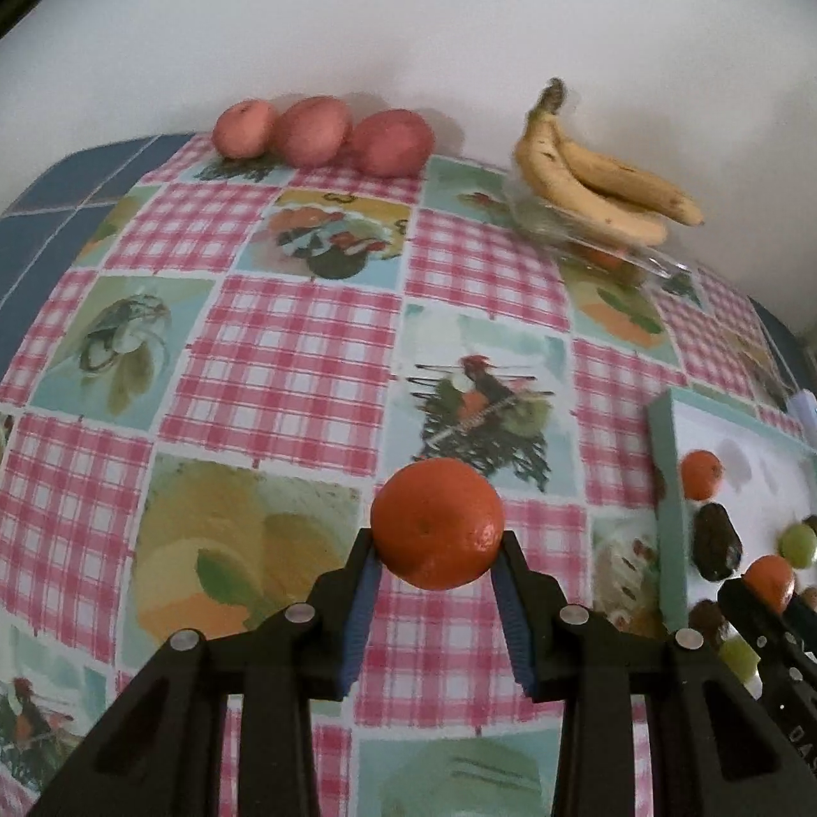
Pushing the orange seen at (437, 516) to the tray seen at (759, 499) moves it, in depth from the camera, farther
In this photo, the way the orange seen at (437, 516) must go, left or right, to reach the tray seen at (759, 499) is right.
